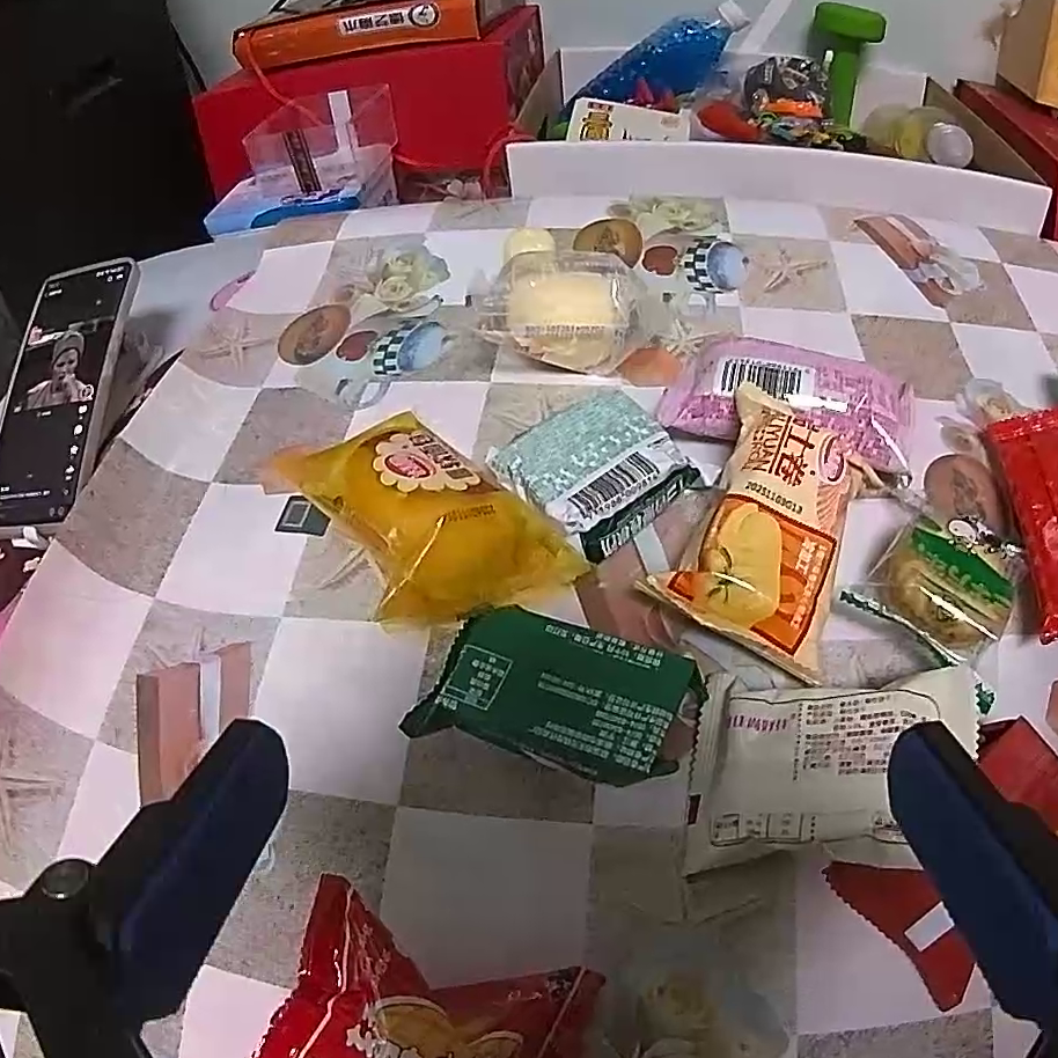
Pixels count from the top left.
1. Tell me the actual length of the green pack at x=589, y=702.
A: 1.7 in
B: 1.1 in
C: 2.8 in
C
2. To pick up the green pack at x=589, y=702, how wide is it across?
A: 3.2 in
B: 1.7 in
B
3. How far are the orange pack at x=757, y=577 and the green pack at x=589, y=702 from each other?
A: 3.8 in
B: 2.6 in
B
